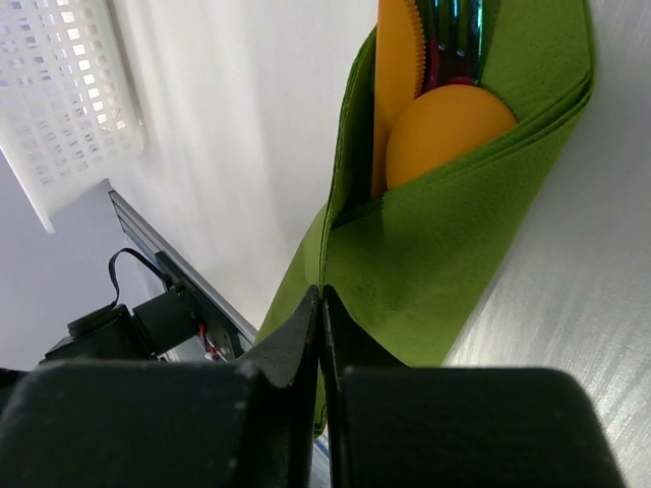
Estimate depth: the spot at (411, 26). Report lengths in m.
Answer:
Approximately 0.094 metres.
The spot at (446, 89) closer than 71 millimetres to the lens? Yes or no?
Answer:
No.
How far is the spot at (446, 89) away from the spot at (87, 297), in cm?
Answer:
approx 77.2 centimetres
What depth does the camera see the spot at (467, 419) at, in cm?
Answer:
The spot at (467, 419) sits about 3.1 centimetres away.
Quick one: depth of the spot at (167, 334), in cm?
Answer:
I'd estimate 43.8 centimetres.
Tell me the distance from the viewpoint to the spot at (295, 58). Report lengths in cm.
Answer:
Maybe 16.2 centimetres.
